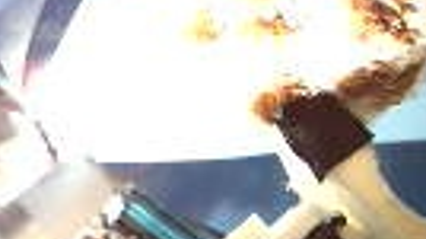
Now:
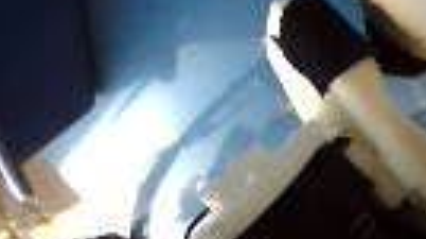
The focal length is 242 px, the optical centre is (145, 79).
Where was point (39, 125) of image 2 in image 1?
out of view
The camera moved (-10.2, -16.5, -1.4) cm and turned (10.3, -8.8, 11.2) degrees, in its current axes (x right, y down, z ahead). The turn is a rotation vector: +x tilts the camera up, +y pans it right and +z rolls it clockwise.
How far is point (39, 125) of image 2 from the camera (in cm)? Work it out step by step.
In image 1: out of view, so can't triangulate
Depth by eye ~ 15.9 cm
